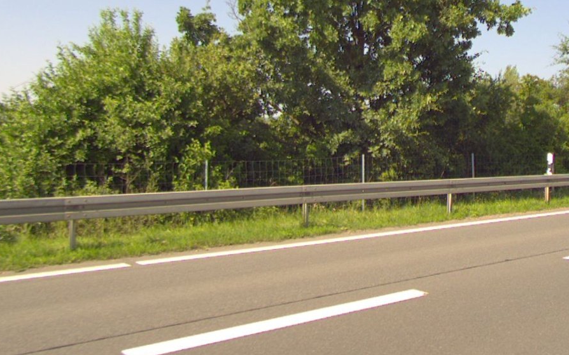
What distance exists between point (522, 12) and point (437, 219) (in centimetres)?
583

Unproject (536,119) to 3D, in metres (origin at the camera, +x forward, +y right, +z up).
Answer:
(20.91, 8.65, 1.89)

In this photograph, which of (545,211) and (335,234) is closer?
(335,234)

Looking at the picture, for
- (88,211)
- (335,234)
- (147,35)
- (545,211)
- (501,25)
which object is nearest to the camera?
(88,211)

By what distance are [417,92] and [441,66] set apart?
1600 mm

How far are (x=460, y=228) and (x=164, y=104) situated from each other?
19.8ft

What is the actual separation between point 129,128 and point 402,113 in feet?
20.7

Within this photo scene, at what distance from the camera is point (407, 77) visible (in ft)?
47.9

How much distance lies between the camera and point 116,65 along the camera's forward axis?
12648mm

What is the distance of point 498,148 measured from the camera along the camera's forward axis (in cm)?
1933

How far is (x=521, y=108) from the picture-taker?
77.5ft

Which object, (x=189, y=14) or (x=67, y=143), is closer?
(x=67, y=143)

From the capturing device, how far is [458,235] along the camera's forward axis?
34.1 ft

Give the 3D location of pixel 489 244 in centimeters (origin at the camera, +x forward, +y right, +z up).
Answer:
(937, 311, -98)

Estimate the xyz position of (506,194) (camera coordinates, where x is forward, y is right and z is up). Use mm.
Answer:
(16784, 6053, -462)

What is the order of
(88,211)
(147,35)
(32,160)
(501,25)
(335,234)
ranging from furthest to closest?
1. (501,25)
2. (147,35)
3. (32,160)
4. (335,234)
5. (88,211)

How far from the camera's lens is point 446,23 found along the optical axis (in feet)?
50.4

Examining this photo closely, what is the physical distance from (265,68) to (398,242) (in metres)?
6.73

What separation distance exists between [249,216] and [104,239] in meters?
3.58

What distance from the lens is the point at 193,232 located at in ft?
33.9

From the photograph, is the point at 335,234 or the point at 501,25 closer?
the point at 335,234

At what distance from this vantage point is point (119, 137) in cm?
1146

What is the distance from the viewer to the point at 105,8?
49.4ft
